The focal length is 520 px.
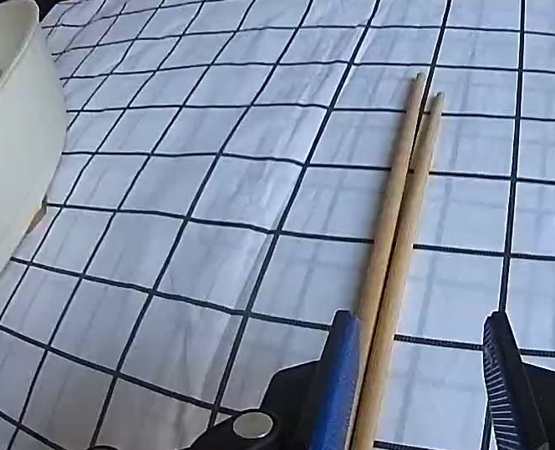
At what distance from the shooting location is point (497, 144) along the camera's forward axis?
0.21m

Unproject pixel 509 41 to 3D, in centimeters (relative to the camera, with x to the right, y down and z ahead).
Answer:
(12.6, -10.5, 25.4)

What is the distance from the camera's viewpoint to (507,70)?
240 mm

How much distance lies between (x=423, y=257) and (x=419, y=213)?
0.065 feet

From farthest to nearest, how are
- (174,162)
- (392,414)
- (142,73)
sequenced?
(142,73)
(174,162)
(392,414)

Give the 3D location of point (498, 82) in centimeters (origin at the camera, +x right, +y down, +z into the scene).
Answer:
(11.0, -7.4, 23.6)

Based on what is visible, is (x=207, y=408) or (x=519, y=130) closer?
(x=207, y=408)

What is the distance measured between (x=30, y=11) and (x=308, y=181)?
0.23 meters

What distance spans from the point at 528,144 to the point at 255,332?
0.468ft

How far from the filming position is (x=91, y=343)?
212 mm

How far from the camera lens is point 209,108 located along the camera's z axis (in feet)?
0.95

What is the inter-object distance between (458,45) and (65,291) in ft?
0.80

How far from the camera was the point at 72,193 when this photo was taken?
283mm

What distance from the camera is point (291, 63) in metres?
0.29

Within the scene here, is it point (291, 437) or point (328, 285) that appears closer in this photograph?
point (291, 437)

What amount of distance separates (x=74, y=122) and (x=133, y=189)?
0.359 ft

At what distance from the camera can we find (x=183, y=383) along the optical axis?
0.19m

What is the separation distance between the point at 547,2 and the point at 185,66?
236 mm

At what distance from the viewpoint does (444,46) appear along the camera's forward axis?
0.874ft

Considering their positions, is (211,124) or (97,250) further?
(211,124)

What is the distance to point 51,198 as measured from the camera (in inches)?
11.39

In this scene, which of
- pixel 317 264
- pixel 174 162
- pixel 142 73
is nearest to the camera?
pixel 317 264

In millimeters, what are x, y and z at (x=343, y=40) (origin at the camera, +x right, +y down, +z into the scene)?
(36, -111, 294)
